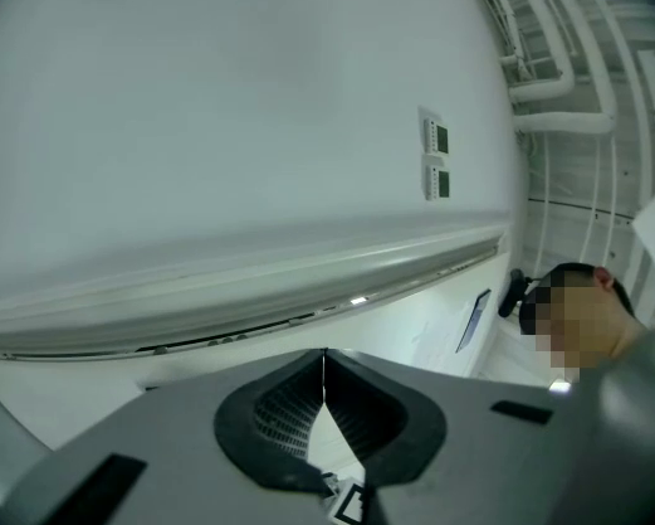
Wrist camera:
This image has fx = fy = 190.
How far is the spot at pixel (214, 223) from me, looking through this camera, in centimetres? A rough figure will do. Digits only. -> 25
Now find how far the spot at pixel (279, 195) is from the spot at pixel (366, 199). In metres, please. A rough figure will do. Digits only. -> 0.16
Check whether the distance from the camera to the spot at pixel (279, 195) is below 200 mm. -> No.
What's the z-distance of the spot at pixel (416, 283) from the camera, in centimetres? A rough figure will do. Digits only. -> 41
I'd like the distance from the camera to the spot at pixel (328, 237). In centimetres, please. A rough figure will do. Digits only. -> 33
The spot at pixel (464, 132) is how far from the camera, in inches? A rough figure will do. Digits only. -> 16
